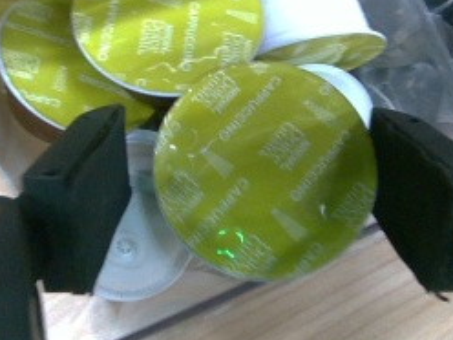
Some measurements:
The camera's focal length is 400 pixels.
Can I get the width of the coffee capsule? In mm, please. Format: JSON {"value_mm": 53}
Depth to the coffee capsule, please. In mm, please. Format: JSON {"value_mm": 94}
